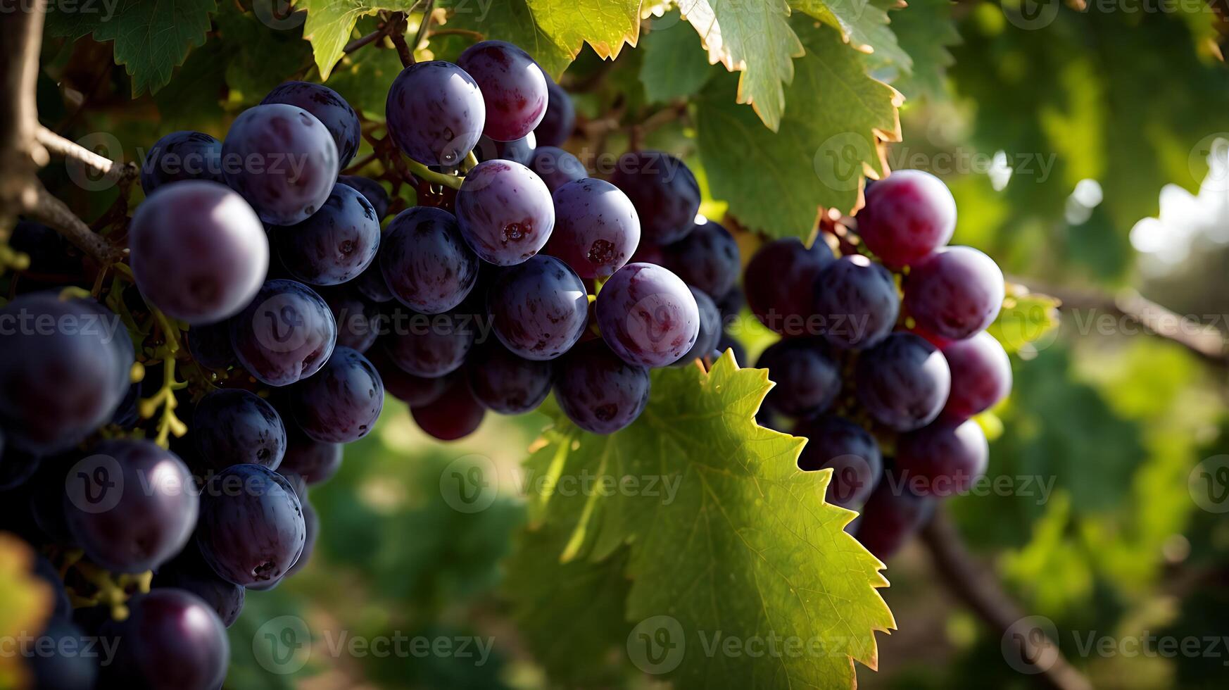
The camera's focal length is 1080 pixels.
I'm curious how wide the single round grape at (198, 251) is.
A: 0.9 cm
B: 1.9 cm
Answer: B: 1.9 cm
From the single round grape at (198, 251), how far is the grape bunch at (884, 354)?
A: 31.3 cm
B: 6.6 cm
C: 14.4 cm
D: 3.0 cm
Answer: C: 14.4 cm
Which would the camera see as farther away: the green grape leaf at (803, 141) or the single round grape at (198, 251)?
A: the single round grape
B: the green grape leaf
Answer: B: the green grape leaf
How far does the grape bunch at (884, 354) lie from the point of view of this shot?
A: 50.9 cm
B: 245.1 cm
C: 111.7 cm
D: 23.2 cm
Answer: D: 23.2 cm
